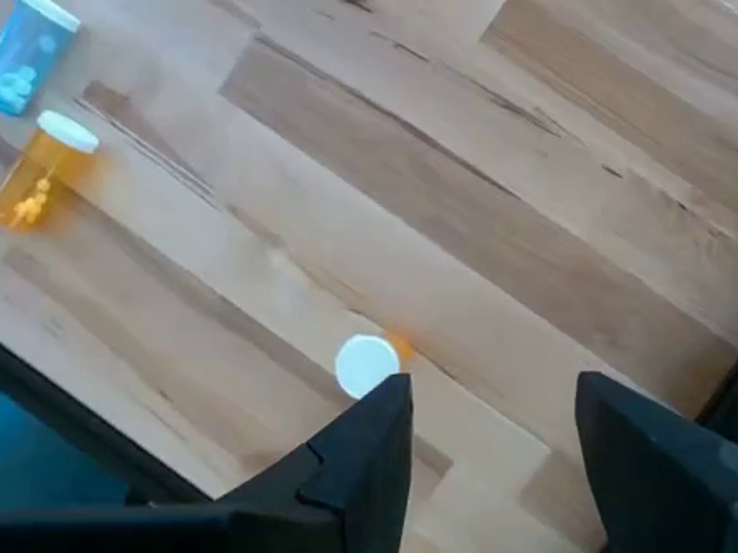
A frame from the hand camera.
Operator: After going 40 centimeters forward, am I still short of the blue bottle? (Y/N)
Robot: N
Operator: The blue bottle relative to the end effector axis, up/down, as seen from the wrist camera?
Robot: up: 9.2 centimeters
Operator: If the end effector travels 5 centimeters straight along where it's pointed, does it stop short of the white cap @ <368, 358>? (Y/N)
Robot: Y
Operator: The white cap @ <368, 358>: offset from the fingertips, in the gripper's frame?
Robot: left: 4.6 centimeters, down: 4.6 centimeters, forward: 10.8 centimeters
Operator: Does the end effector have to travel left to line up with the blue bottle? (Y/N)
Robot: Y
